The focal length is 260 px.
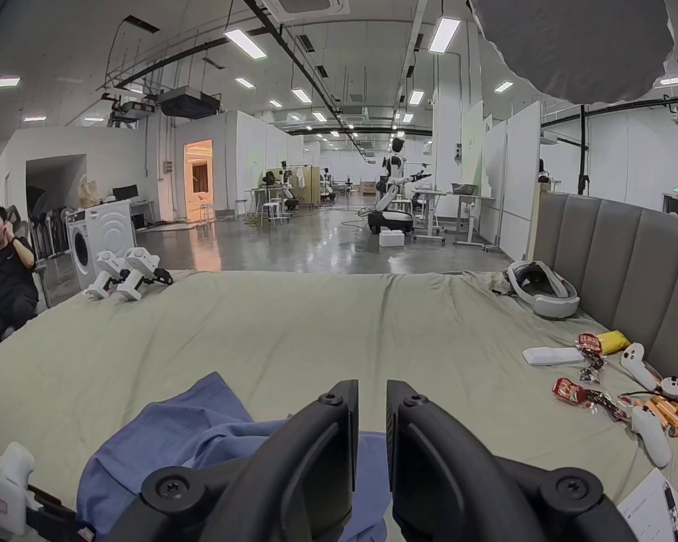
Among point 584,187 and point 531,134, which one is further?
point 531,134

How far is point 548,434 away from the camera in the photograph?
258 millimetres

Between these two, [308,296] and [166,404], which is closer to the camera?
[166,404]

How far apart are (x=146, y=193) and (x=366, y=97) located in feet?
22.604

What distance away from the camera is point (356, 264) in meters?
2.800

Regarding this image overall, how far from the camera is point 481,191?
3207 millimetres

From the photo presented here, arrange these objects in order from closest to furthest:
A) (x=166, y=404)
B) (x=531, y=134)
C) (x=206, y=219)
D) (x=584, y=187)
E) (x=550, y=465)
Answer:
(x=550, y=465) → (x=166, y=404) → (x=584, y=187) → (x=531, y=134) → (x=206, y=219)

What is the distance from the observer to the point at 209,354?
1.674 feet

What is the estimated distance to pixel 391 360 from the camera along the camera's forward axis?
0.490 metres

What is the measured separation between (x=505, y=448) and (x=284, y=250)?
349.9cm

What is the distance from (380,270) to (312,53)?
6692mm

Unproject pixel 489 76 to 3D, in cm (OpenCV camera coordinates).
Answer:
(357.2, -496.6, 466.8)

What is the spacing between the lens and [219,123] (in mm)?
6183

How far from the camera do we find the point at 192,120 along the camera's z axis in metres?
6.166

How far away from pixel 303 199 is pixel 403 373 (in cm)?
693.6

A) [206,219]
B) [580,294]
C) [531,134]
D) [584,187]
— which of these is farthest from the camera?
[206,219]

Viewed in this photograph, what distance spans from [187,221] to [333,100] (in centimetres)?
538.6

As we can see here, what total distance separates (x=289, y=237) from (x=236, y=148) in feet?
12.822

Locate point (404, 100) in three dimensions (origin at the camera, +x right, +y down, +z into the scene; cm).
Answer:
(174.8, -490.2, 637.7)

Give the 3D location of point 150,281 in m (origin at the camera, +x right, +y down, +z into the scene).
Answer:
(-0.790, 0.038, 0.932)

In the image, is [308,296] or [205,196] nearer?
[308,296]

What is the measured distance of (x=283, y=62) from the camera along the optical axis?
5396 mm

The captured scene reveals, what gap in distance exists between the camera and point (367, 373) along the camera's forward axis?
1.492 ft
